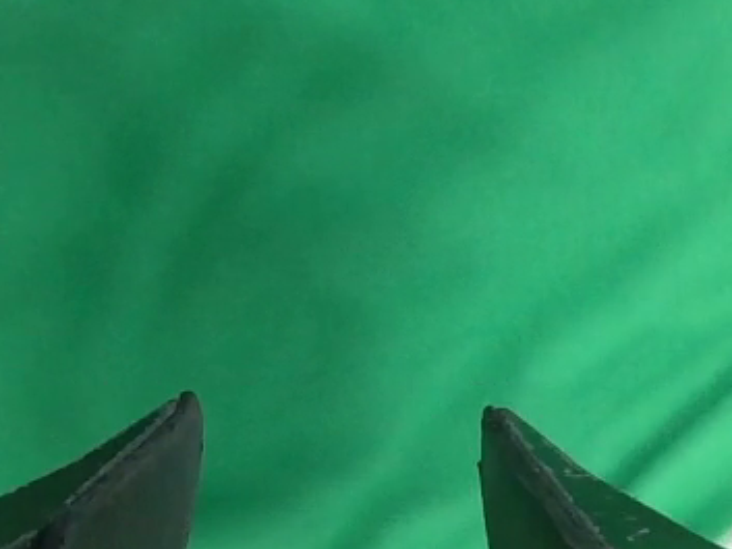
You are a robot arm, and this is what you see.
Camera distance of the spot at (679, 170)? Give it in m.
0.252 m
Are the camera and the spot at (181, 332) separated by more than 0.3 m? Reply YES or NO.
NO
Measure the spot at (679, 170) to the spot at (579, 458), straight line. Give it in m.
0.102 m
